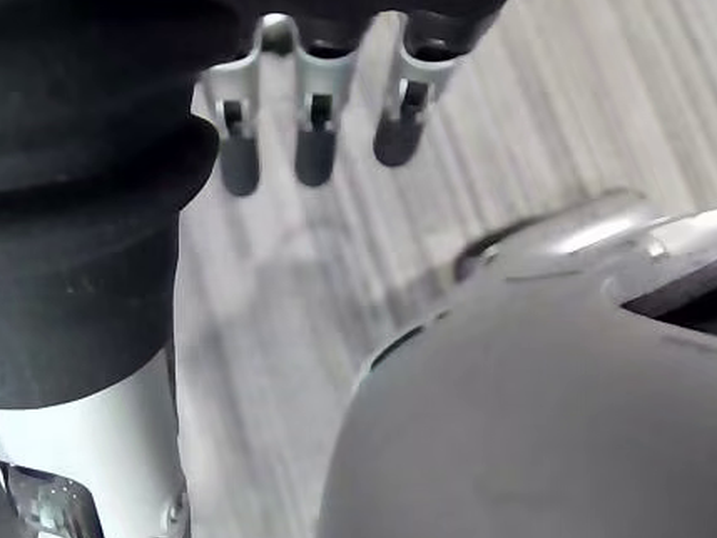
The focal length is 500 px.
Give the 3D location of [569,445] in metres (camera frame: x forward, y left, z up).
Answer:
(0.084, -0.032, -0.027)

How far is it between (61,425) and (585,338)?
96 millimetres

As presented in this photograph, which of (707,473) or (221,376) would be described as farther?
(221,376)

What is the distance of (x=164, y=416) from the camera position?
0.275ft

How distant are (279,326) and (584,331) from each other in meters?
0.439

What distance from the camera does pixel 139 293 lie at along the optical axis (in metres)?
0.065

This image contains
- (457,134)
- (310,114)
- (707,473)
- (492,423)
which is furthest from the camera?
(457,134)

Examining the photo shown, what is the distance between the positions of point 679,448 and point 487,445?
28 mm

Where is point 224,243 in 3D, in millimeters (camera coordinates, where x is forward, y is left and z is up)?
(540, 147, 29)

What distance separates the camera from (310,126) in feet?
0.547

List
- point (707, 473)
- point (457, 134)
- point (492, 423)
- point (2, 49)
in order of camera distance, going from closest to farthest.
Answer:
point (2, 49) < point (707, 473) < point (492, 423) < point (457, 134)

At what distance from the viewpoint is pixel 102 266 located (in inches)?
2.26

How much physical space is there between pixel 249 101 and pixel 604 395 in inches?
5.19

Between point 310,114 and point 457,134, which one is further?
point 457,134

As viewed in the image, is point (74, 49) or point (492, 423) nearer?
point (74, 49)

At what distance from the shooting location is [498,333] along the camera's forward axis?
12.3 centimetres

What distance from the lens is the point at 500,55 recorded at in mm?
521

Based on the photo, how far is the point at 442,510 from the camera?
3.56 inches

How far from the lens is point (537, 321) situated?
0.125 m

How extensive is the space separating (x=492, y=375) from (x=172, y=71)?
0.085 m

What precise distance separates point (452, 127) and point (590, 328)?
440mm

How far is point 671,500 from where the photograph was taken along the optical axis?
7.4 centimetres

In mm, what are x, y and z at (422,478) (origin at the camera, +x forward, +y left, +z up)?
(97, -11, -38)
